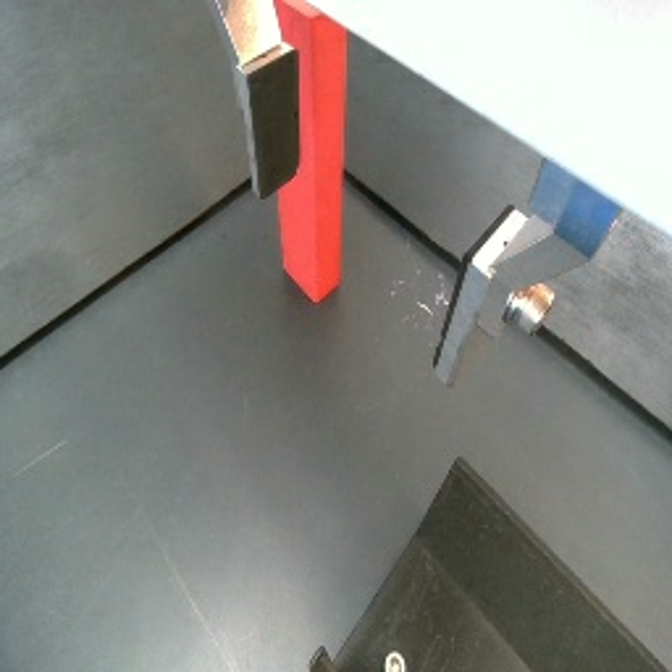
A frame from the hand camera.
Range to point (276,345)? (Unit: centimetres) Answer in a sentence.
The range from the camera to point (276,345) is 28.9 cm.
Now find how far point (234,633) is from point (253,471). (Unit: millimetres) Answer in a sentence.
The straight-line distance between point (253,471) and point (234,633) is 66 mm.
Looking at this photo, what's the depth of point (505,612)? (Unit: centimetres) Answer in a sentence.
Along the camera's viewing axis, point (505,612) is 19.7 cm out.
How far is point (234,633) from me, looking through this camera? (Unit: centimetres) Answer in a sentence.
Point (234,633) sits 20.5 cm from the camera.
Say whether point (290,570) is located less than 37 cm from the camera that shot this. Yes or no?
Yes.
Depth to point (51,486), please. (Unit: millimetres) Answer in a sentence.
The camera is separated from point (51,486) by 240 mm.
